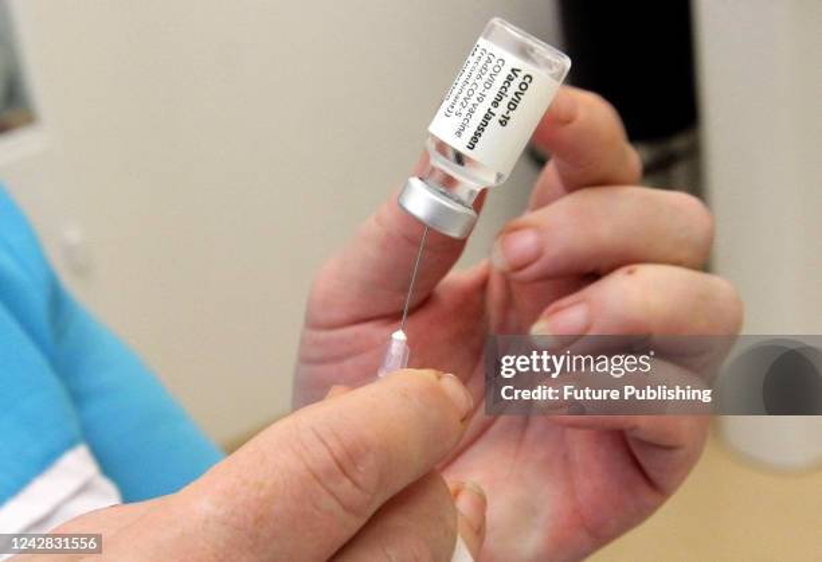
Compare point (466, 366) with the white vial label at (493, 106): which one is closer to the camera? The white vial label at (493, 106) is nearer the lens.
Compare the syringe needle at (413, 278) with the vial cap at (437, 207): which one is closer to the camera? The vial cap is nearer the lens.
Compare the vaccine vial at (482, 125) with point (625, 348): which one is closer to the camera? The vaccine vial at (482, 125) is nearer the lens.
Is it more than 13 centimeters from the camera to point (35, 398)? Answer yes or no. Yes.
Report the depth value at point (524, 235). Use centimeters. That's 26.2 centimeters.
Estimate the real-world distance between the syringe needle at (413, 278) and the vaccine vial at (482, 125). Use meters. It's about 0.054 meters.
